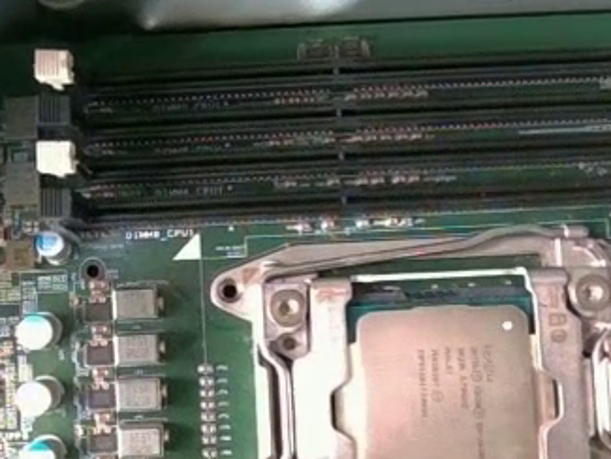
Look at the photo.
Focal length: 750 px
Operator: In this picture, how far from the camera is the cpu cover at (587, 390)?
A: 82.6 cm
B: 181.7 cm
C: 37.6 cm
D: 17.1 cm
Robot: D
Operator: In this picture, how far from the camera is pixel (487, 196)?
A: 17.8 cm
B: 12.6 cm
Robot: A
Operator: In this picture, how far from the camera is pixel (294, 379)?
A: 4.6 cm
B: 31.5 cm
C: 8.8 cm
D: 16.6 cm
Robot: D
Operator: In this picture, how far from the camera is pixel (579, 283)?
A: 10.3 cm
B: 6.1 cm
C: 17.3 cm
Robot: C
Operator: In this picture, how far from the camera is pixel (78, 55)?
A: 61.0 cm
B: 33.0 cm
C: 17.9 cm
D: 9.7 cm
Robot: C
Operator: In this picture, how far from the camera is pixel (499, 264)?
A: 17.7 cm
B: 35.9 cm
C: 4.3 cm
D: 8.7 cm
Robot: A
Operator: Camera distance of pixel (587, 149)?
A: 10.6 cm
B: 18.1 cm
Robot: B
